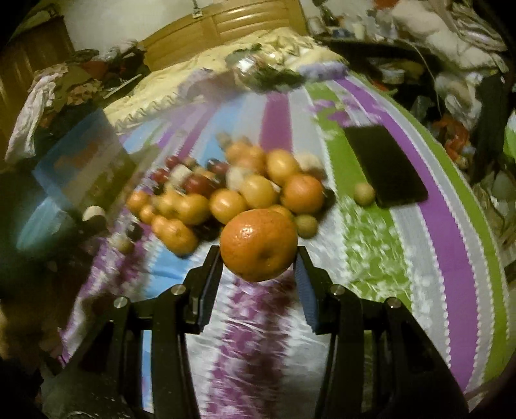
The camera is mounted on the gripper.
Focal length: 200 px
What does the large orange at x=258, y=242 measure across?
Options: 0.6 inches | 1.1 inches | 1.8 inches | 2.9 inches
1.8 inches
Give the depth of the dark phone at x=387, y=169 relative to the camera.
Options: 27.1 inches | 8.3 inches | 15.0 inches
8.3 inches
